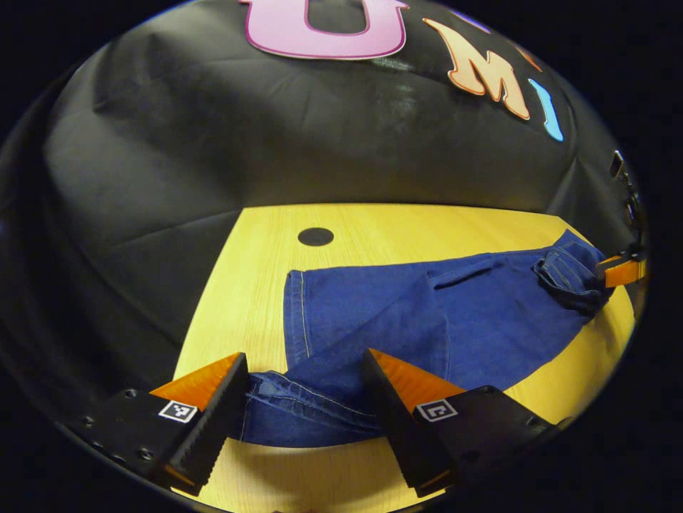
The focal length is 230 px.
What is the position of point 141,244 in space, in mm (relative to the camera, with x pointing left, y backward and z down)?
(458, -375, -37)

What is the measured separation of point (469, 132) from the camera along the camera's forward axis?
37.1cm

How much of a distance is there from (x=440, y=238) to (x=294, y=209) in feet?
0.948

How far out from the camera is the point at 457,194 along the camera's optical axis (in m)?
0.495

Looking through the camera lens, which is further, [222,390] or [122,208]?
[122,208]

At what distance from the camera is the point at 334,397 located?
0.133 m

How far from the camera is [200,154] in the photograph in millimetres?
330

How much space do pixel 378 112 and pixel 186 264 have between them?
0.564 metres

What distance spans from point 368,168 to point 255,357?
1.364ft

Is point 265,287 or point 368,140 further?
point 368,140

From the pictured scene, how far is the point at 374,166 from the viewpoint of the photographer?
1.390 feet

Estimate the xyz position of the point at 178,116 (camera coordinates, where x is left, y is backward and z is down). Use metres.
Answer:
(0.281, -0.259, -0.300)

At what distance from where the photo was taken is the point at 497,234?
417 millimetres

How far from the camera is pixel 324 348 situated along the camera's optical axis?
0.600 ft

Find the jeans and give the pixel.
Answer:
(422, 313)

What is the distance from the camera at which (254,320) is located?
0.696 feet

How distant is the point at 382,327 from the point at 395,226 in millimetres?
252
